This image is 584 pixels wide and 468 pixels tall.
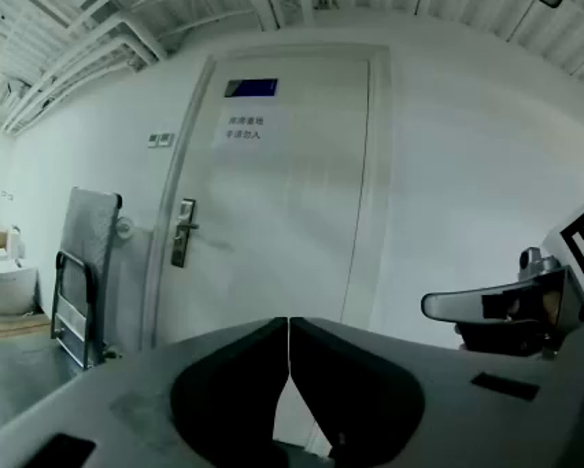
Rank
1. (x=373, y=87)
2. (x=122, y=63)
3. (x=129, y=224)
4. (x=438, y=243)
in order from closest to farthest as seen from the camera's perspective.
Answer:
(x=438, y=243) < (x=373, y=87) < (x=129, y=224) < (x=122, y=63)

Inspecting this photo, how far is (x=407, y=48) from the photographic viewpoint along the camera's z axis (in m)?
0.773

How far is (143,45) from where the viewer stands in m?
0.960

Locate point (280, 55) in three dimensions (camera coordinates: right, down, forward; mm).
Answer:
(-55, -968, 894)

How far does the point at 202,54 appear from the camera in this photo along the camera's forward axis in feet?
3.334

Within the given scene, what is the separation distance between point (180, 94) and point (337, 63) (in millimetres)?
956

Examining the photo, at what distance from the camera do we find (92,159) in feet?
3.770

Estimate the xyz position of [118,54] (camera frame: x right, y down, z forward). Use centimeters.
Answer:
(-146.4, -149.4, 103.1)

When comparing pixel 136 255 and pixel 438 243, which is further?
pixel 136 255

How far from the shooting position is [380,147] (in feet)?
2.591

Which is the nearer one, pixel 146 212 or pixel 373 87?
pixel 373 87

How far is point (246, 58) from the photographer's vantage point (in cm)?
92.8

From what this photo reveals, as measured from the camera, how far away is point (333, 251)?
0.805 meters

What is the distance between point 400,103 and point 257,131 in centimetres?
67.9

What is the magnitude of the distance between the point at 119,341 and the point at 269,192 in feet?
4.280

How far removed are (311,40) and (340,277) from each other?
49.09 inches

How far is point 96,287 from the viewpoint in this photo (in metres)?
0.805

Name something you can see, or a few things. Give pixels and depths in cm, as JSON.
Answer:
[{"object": "lock plate", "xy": [183, 232], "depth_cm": 90.7}]
